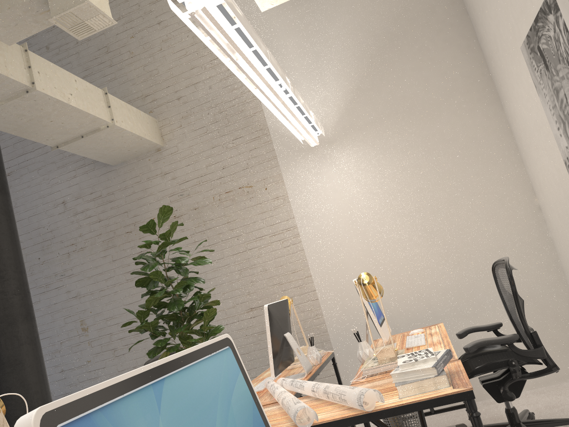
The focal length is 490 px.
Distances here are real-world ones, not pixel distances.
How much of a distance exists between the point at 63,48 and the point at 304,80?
8.98 ft

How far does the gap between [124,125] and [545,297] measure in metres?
3.78

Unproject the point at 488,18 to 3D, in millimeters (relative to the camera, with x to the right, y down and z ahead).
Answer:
(1548, -1539, 3746)

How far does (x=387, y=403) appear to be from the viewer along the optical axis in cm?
189

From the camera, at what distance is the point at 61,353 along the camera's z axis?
5.05m

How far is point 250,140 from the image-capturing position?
4692 millimetres

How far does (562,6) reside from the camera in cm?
239

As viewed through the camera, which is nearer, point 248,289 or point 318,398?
point 318,398

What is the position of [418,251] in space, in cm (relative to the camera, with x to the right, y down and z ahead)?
(115, 26, 422)

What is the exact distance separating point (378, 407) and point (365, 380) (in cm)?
54

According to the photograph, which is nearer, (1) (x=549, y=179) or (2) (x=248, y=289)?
(1) (x=549, y=179)

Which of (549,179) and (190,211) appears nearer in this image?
(549,179)

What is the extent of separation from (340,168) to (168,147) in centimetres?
175

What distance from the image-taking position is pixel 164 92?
497cm

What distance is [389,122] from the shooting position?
4.37 metres

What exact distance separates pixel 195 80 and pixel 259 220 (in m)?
1.56

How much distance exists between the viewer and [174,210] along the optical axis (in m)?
4.84

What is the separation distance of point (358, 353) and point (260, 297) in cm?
181

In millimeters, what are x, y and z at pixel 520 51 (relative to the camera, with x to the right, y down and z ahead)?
(1568, -1125, 3268)

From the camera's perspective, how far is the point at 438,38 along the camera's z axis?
431 centimetres

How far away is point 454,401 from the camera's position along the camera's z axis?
1786 millimetres

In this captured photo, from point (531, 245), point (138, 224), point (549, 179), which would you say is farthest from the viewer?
point (138, 224)

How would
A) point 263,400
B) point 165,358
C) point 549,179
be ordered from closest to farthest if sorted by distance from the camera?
point 165,358
point 263,400
point 549,179
